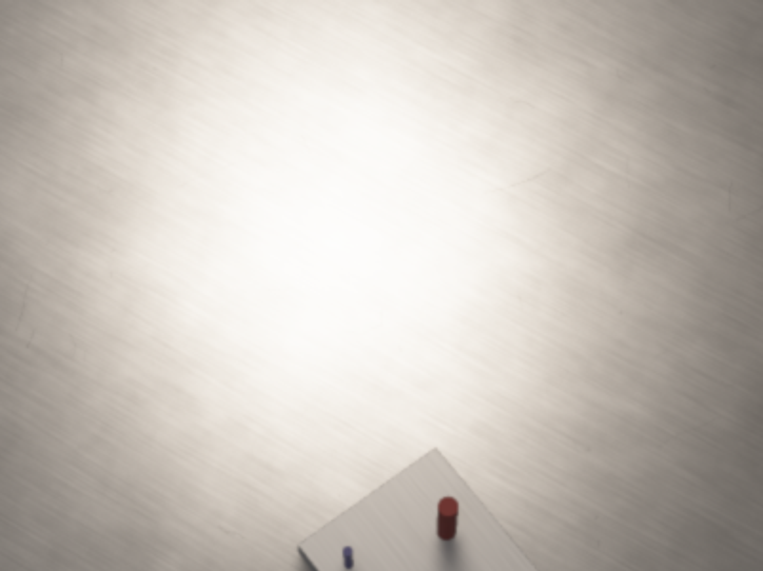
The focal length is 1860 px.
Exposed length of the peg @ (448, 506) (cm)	3.7 centimetres
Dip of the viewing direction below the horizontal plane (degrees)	63 deg
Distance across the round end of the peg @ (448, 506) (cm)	1.1 centimetres
